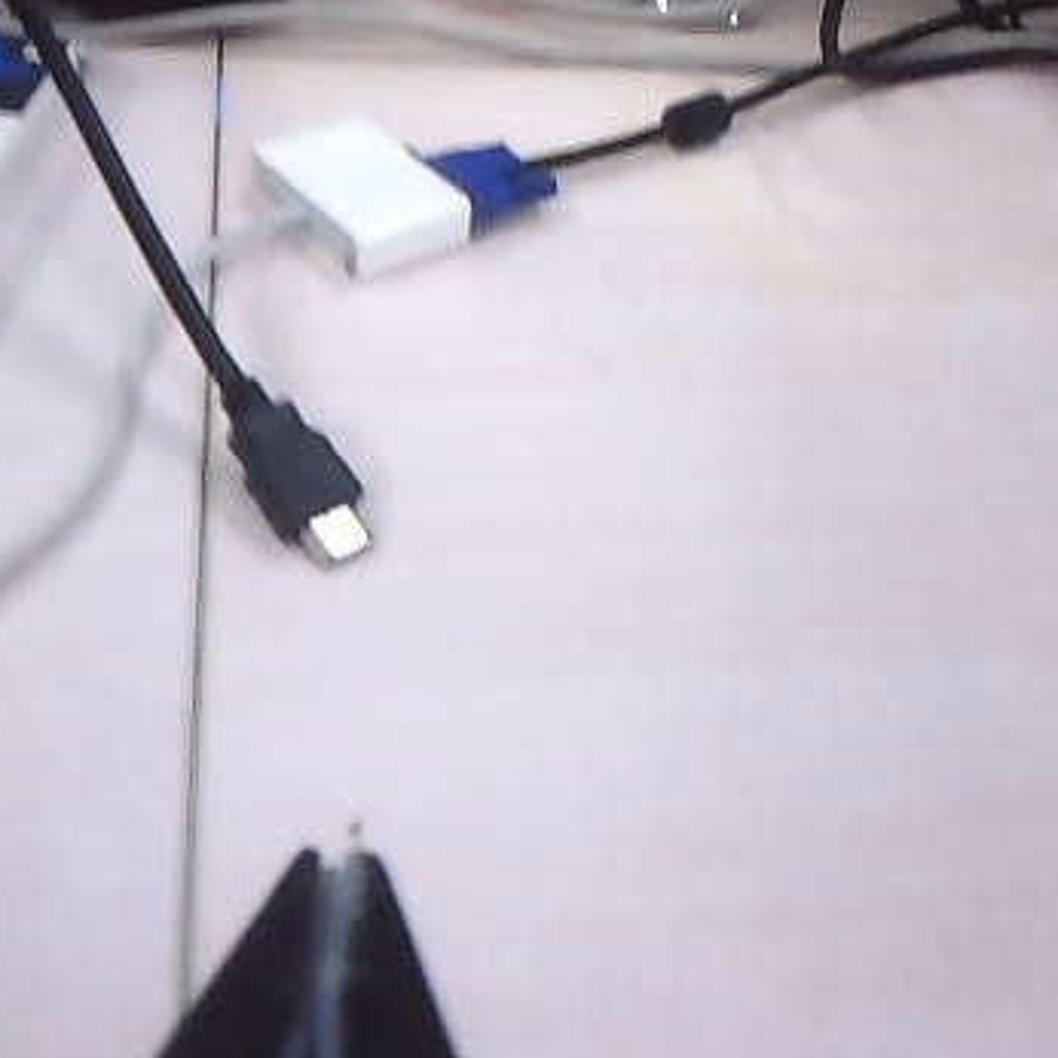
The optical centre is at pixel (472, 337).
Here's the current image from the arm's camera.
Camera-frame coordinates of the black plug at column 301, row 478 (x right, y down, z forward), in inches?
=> (-1.4, 1.2, 11.6)
